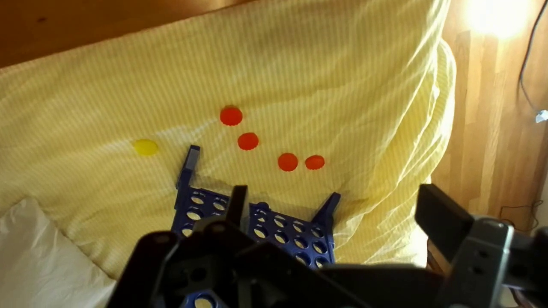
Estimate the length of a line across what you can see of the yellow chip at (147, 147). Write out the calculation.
Physical size ≈ 3.6 cm
Opposite edges: (133, 147), (158, 147)
Apparent size = 158 - 133 = 25 px
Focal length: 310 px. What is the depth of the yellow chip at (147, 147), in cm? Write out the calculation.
Distance from the camera = focal length × physical size / apparent size = 310 × 3.6 / 25 = 44.6 cm
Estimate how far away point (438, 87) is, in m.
0.542
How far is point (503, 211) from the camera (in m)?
1.847
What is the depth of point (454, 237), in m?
0.128
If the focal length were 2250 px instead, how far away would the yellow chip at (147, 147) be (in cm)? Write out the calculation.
Distance from the camera = focal length × physical size / apparent size = 2250 × 3.6 / 25 = 324.0 cm
